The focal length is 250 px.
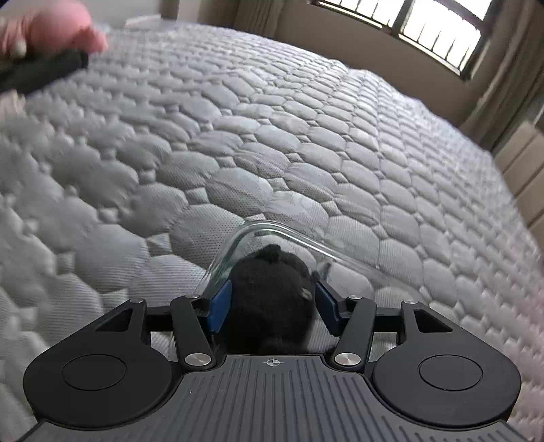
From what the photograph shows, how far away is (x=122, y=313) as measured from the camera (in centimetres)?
7.1

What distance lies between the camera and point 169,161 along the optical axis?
28.3 cm

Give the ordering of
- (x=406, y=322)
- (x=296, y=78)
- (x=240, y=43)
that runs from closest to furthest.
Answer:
(x=406, y=322) → (x=296, y=78) → (x=240, y=43)

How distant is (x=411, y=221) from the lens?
0.34 m

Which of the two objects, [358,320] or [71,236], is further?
[71,236]

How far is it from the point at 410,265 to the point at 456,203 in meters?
0.28

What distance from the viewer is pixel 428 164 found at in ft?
1.62

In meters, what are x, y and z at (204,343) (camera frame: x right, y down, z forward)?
(-0.019, 0.033, 0.064)

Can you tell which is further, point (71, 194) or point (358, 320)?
point (71, 194)

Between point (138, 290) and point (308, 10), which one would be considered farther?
point (308, 10)

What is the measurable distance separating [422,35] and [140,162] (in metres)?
2.04

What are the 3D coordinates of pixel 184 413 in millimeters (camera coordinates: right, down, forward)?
(-19, 40, 40)

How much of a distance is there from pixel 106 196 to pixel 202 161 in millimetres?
123

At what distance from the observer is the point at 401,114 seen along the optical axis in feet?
2.23

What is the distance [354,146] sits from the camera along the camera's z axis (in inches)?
16.93

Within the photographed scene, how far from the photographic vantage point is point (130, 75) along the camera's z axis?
423 mm

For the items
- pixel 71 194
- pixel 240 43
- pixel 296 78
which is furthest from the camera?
pixel 240 43

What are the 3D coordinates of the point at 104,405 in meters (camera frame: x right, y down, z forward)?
(-0.037, 0.040, 0.036)

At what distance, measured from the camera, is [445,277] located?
283mm

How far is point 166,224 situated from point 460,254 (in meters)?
0.42

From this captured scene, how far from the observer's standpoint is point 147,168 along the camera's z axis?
0.27m

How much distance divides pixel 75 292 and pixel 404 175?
1.652ft

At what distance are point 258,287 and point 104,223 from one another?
0.573 ft
